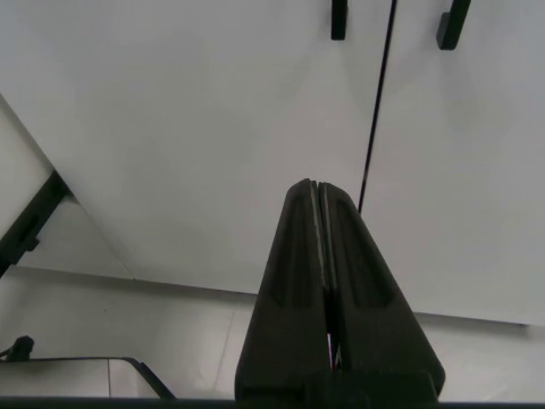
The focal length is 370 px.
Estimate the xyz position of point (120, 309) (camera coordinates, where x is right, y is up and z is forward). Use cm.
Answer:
(-30.4, -21.1, 74.9)

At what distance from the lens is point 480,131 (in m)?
0.302

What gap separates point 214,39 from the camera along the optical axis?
0.274m

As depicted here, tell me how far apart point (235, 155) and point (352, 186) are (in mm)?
126

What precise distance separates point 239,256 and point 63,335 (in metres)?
0.440

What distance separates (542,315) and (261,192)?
1.544 ft

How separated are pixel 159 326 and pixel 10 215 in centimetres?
36.0

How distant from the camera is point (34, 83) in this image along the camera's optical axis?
1.121 ft

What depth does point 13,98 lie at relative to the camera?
36.2 centimetres

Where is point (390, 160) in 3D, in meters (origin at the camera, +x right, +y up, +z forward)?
(0.113, 0.042, 0.345)

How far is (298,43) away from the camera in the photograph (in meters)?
0.266

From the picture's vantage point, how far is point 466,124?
0.298 m

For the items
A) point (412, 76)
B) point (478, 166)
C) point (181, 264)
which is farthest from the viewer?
point (181, 264)

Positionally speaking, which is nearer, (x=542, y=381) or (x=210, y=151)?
(x=210, y=151)

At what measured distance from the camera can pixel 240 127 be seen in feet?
1.121

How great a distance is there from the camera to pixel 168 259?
23.34 inches

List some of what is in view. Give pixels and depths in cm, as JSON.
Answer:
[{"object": "white cabinet doors", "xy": [212, 135], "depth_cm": 35.6}]

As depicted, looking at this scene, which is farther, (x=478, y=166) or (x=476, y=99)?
(x=478, y=166)
